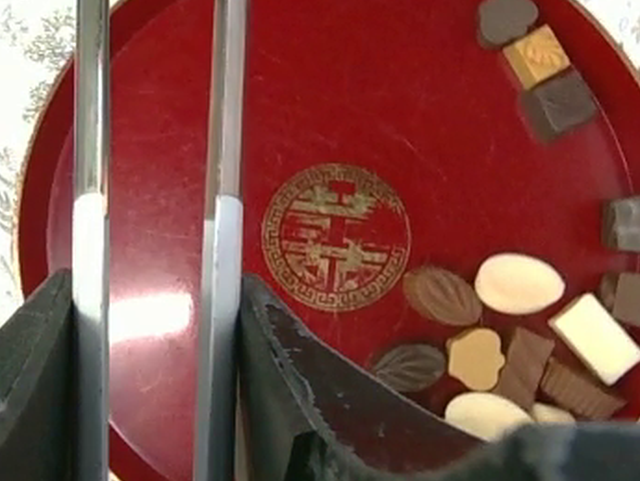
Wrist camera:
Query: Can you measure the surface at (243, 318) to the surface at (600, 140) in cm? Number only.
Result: 33
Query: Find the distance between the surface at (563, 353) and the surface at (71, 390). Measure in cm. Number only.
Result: 33
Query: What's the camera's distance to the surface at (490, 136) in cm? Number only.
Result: 40
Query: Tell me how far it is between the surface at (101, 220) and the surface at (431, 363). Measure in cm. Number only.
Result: 28
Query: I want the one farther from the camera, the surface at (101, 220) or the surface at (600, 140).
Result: surface at (600, 140)
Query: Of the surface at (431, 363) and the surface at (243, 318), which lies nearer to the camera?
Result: surface at (243, 318)
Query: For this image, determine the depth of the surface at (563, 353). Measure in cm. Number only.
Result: 39
